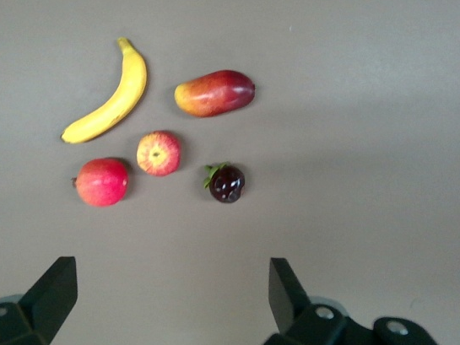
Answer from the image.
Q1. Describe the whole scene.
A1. Several pieces of fruit, or fruit-like models, lie spread out on a plain gray surface, including a yellow banana, a red and yellow mango-like fruit, two round reddish fruits and a dark, glossy one with a green leafy top. Two black gripper fingers reach in from the bottom of the view.

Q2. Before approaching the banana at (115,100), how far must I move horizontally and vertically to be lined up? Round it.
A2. Left 4 inches, up 4 inches

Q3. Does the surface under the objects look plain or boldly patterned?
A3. Plain

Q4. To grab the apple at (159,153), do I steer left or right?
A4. Left

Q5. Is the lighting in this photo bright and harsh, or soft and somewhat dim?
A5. Soft and somewhat dim

